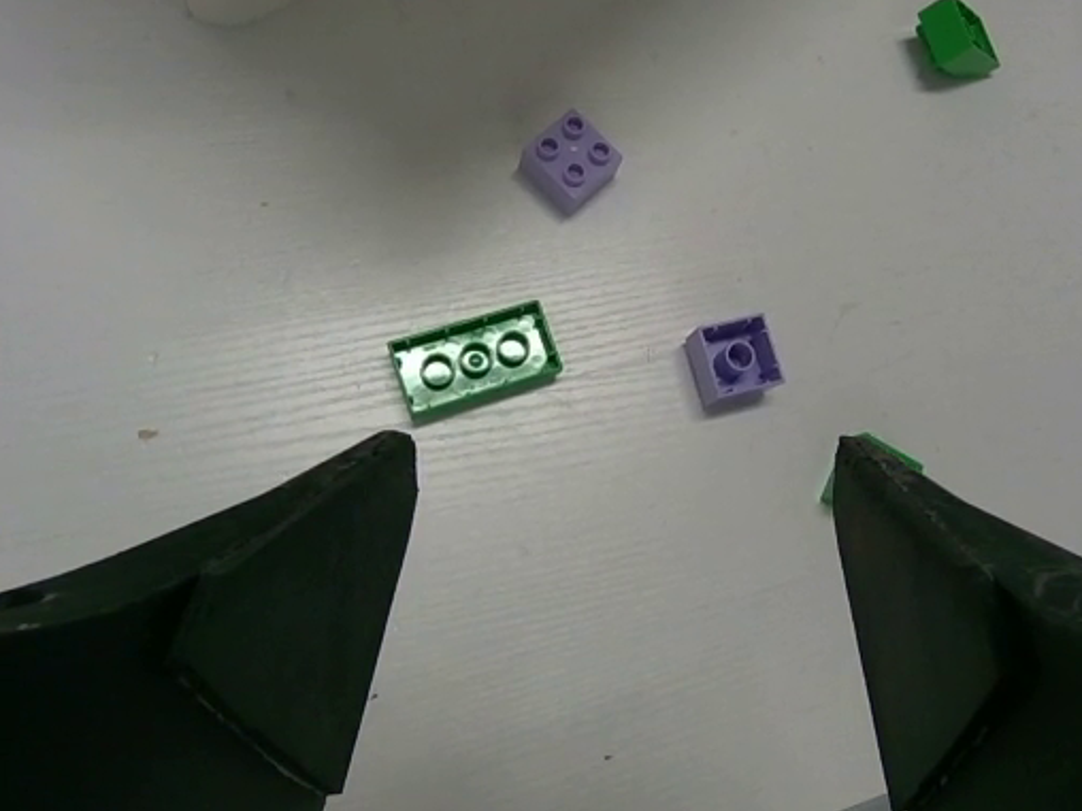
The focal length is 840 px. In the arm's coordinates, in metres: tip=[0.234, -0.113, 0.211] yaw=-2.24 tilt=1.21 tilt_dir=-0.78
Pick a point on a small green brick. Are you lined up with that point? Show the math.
Small green brick: pixel (469, 362)
Spot straight below the gripper: (499, 548)
Offset right in the image ~ -0.017 m
Offset up in the image ~ 0.073 m
Image right, in the arm's axes = (cos(yaw), sin(yaw)) = (cos(-2.24), sin(-2.24)) = (-0.620, -0.784)
Image up, in the arm's axes = (-sin(yaw), cos(yaw)) = (0.784, -0.620)
Move = offset right * image right + offset up * image up = -0.017 * (-0.620, -0.784) + 0.073 * (0.784, -0.620) = (0.068, -0.032) m
New position = tip + move = (0.234, -0.113) + (0.068, -0.032) = (0.302, -0.145) m
Length of the move = sqrt(0.068**2 + (-0.032)**2) = 0.075 m
Lined up (within 0.02 m)? 0.075 >= 0.02, so no
